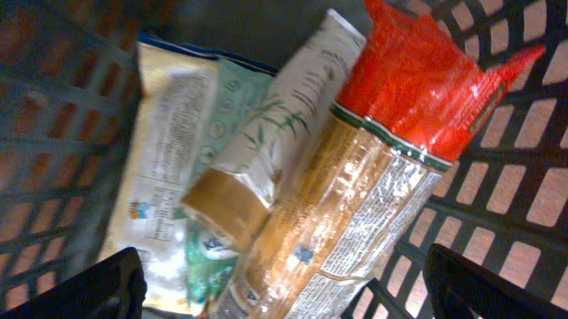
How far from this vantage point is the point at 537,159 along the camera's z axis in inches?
5.34

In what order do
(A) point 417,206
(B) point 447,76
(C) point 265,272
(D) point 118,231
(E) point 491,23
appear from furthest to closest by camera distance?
(D) point 118,231 > (E) point 491,23 > (C) point 265,272 > (A) point 417,206 > (B) point 447,76

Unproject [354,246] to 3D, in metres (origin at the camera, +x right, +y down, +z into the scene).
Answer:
(0.036, 0.046, 0.151)

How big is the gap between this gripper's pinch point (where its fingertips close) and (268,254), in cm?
7.4

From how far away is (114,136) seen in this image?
9.01 inches

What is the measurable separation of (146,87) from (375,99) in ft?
0.58

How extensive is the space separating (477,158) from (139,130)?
0.770ft

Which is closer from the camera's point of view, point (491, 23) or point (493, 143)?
point (493, 143)

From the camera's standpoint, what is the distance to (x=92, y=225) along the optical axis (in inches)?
9.54

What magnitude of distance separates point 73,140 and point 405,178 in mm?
206

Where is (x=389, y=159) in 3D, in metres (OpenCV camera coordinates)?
(0.048, -0.001, 0.134)

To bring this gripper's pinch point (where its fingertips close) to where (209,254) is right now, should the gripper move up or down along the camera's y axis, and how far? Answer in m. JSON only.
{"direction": "down", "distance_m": 0.033}

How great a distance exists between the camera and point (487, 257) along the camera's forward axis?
141 mm

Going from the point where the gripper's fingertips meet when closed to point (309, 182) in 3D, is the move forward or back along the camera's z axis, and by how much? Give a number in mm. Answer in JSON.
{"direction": "forward", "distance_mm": 53}

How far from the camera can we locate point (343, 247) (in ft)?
0.49

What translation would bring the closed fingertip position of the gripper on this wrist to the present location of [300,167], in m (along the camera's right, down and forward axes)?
(0.009, -0.030, 0.064)

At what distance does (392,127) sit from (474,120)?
1.54 inches

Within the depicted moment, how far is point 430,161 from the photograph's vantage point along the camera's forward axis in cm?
13.6

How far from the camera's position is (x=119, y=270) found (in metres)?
0.09

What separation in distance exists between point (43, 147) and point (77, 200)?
65 millimetres

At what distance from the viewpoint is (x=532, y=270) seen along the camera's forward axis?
0.393 ft

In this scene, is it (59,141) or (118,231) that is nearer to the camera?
(59,141)

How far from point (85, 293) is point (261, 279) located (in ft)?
0.36

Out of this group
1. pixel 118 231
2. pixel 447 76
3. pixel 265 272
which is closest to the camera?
pixel 447 76

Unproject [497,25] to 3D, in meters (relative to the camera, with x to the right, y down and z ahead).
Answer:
(0.140, -0.089, 0.188)

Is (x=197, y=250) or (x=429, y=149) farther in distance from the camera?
(x=197, y=250)

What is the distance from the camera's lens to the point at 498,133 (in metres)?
0.16
